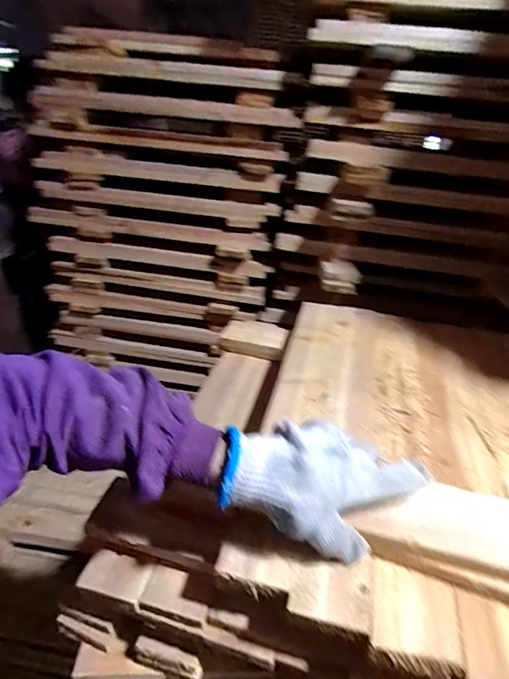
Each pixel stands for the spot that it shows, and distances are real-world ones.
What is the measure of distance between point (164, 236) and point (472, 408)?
670 millimetres

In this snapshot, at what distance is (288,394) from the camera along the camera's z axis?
0.508 metres

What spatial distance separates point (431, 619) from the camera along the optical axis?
296 millimetres

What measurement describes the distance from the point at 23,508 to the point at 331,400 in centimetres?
67.6

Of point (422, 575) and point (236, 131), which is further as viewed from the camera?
point (236, 131)

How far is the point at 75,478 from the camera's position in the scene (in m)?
0.835

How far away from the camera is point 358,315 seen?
2.261 feet

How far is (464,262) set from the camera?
786 mm

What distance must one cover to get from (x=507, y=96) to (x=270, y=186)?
43.4 centimetres

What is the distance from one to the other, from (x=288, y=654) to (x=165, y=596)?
115 mm

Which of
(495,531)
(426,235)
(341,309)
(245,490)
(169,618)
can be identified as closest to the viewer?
(245,490)

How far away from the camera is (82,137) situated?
781mm

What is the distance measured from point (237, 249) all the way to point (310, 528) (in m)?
0.658

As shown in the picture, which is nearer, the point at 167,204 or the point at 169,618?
the point at 169,618

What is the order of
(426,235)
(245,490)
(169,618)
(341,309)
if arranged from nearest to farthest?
(245,490)
(169,618)
(341,309)
(426,235)

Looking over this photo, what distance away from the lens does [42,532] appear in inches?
31.11

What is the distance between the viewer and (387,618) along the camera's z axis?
0.296 metres

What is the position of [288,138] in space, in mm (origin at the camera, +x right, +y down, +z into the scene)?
(64, -382, 777)

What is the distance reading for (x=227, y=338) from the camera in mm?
689

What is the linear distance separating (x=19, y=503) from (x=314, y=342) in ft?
2.187

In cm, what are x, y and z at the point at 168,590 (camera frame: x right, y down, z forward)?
(-7.8, 22.6, 36.9)

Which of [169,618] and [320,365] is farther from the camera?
[320,365]

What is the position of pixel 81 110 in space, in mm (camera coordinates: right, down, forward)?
(-333, -441, 788)
